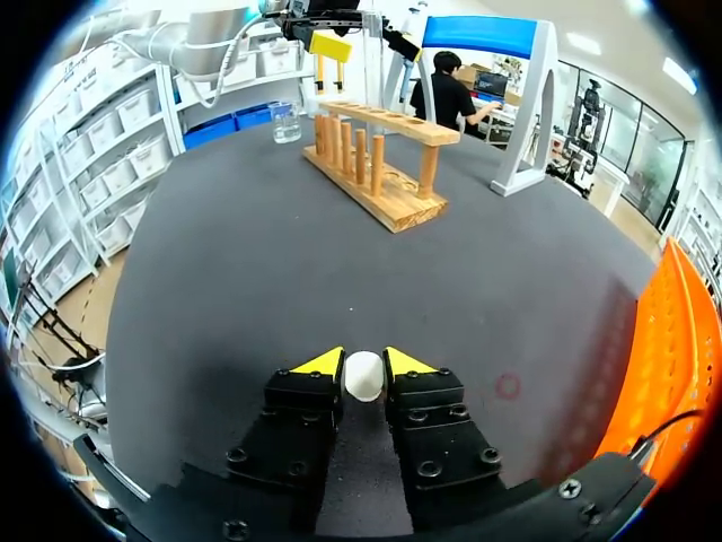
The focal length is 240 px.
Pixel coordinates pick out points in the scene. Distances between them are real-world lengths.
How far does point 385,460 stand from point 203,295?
6.87 inches

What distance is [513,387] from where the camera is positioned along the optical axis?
109 millimetres

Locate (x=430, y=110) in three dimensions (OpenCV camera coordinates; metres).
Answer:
(0.148, -0.352, 0.451)

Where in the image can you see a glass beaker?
(284, 120)

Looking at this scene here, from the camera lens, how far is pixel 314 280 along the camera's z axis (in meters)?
0.172

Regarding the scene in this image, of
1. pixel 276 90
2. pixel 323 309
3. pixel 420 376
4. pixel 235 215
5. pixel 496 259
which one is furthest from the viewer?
pixel 276 90

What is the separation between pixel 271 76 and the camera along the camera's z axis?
1.244 meters

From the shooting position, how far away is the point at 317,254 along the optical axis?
19.1cm

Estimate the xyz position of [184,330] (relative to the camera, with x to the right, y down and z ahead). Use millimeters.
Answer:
(-138, 50, 137)

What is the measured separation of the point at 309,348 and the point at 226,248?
0.439 ft

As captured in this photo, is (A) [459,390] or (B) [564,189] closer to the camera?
(A) [459,390]

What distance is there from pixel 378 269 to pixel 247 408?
132 mm

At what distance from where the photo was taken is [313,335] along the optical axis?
14.1 cm

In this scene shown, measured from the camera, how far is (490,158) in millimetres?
366

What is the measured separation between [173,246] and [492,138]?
142.82 inches

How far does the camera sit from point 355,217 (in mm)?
227

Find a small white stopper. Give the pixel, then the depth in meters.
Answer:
(363, 376), 0.092 meters

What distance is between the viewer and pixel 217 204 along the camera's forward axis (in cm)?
25.9

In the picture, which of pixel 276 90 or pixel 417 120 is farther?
pixel 276 90
